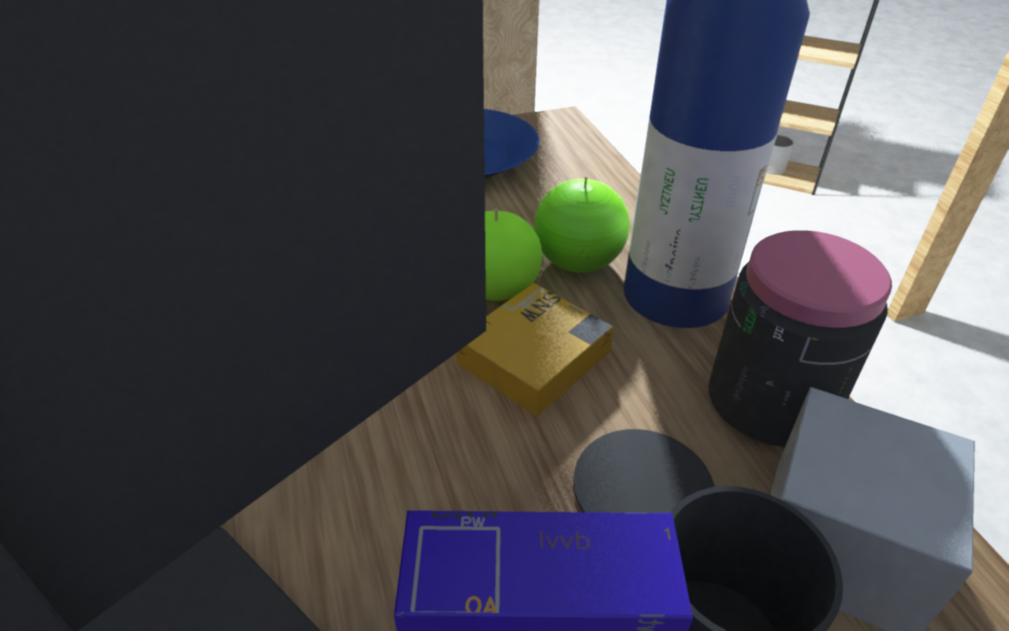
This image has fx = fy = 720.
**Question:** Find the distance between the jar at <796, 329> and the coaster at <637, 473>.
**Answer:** About 13.3 cm.

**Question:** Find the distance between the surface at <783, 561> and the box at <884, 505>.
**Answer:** About 5.8 cm.

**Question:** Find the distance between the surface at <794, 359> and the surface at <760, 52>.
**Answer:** About 18.3 cm.

